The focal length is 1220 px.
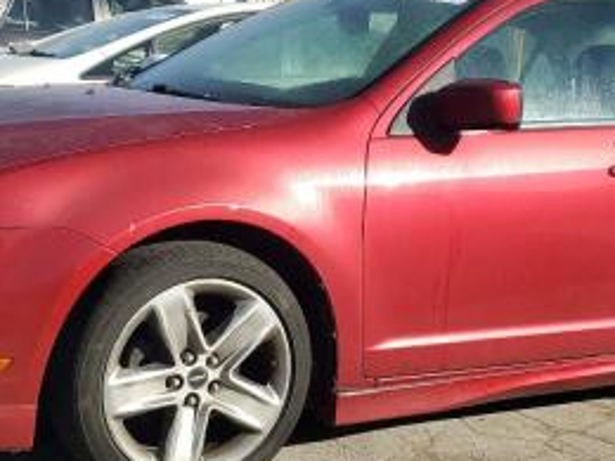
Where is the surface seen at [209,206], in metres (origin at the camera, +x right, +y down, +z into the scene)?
(-0.27, -0.06, 3.32)

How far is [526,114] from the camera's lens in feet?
13.0

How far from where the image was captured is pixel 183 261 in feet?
10.9

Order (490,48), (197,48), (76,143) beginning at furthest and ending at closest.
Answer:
(197,48)
(490,48)
(76,143)

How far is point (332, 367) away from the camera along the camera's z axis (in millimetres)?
3615

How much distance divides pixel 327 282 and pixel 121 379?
2.16 ft

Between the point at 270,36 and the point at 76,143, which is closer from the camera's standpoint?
the point at 76,143

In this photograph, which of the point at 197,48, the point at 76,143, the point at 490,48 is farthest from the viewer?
the point at 197,48

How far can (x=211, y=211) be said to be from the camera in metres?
3.33

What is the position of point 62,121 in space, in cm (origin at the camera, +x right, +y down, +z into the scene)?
(-70, -31, 349)

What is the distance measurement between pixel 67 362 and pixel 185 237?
0.48m

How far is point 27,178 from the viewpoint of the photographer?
3.16 m

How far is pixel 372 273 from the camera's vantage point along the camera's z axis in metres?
3.58

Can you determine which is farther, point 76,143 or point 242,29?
point 242,29

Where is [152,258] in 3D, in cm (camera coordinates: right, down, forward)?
(-42, 8, 329)

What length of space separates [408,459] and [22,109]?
5.31 ft

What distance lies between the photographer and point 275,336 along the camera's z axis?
3.48 meters

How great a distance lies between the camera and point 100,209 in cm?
319

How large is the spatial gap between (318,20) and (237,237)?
1.23 metres

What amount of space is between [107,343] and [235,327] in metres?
0.38

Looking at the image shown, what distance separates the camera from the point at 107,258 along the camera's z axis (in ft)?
10.5

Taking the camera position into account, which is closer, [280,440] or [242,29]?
[280,440]

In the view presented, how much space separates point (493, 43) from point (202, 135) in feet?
3.50
